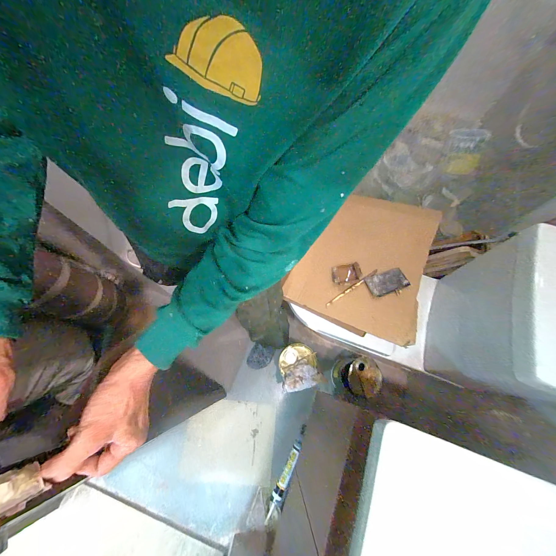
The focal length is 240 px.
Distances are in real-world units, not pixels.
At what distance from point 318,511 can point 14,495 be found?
3.422 ft

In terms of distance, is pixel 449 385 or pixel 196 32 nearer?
pixel 196 32

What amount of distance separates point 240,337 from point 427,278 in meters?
0.854

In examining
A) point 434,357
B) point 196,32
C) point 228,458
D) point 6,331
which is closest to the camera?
point 196,32

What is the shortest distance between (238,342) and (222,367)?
0.459 feet

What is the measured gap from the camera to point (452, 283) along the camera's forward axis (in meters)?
0.740

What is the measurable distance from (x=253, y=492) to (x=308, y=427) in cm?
34.3

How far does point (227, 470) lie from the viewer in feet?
3.454

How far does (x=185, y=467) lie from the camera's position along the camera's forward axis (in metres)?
1.054

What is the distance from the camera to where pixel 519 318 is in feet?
1.581

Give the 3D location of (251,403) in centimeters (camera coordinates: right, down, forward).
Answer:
(-12.6, 58.5, 112.3)

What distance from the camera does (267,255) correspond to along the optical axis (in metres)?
0.328

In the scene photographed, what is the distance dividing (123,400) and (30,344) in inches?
5.25

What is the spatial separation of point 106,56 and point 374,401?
1117 millimetres

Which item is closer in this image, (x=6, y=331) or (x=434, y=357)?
(x=6, y=331)

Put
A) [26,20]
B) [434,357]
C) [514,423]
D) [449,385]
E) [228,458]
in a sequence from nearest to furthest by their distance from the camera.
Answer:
[26,20], [514,423], [449,385], [434,357], [228,458]

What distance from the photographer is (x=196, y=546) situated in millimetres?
940

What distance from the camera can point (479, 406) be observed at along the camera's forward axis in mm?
752

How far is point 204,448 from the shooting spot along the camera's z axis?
1.088 metres

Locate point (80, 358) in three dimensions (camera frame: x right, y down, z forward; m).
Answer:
(-0.253, 0.103, 0.309)

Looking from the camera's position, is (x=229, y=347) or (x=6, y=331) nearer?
(x=6, y=331)

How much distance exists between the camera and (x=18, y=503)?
0.205 m

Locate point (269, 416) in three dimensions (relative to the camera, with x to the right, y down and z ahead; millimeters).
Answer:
(-39, 629, 1095)
